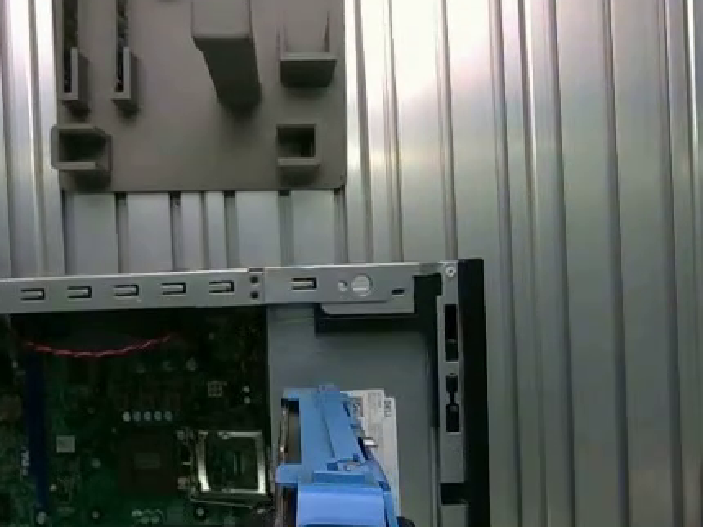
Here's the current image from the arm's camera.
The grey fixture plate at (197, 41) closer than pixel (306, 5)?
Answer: Yes.
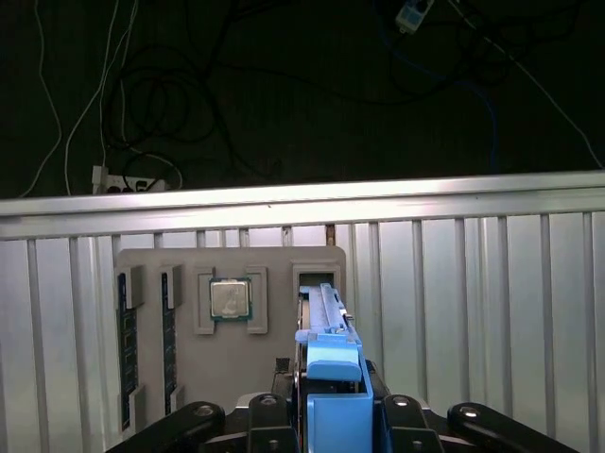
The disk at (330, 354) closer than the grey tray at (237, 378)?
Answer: Yes.
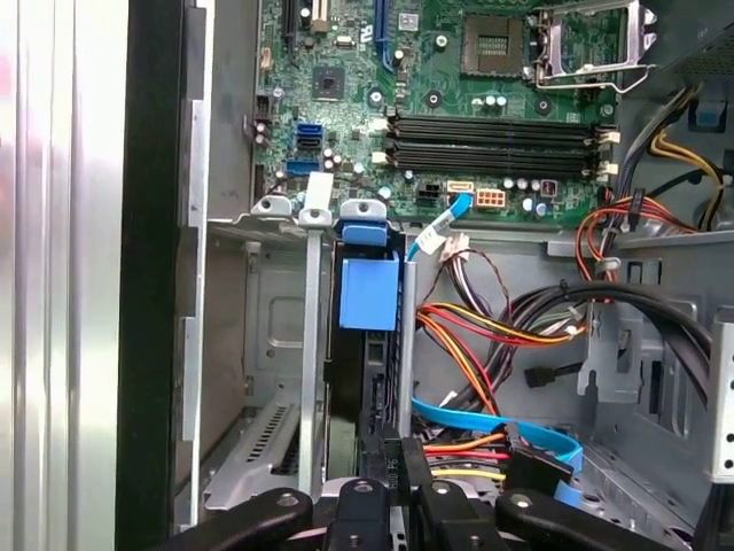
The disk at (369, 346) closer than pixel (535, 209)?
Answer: Yes.
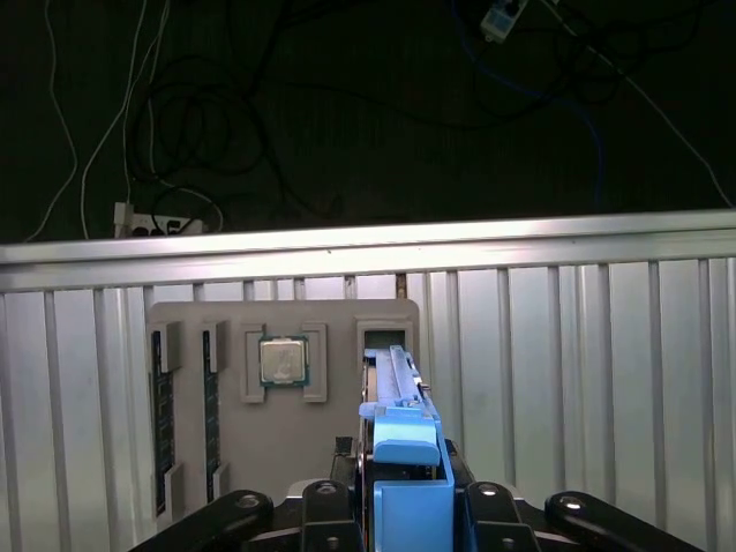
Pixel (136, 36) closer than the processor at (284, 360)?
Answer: No.
